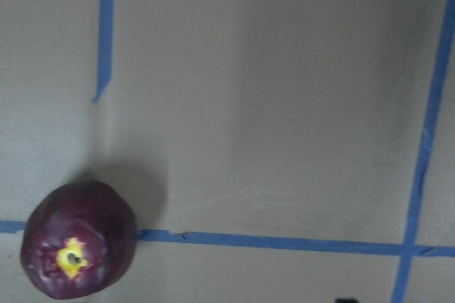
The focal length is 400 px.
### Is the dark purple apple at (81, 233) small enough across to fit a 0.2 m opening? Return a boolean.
true

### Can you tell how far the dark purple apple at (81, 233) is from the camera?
roughly 0.24 m

